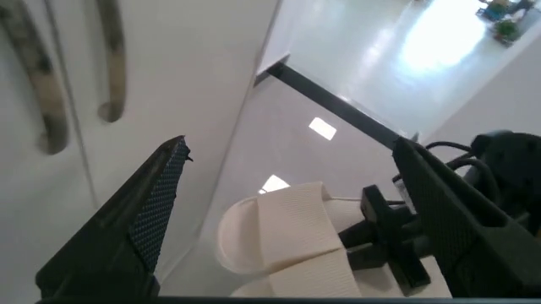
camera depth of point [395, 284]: 0.29 m
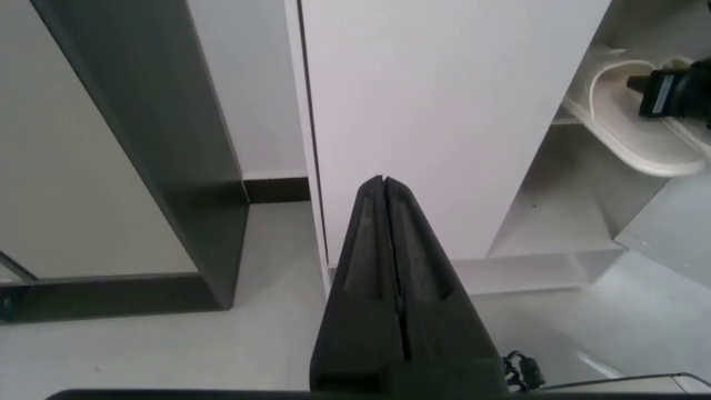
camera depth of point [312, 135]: 0.37 m
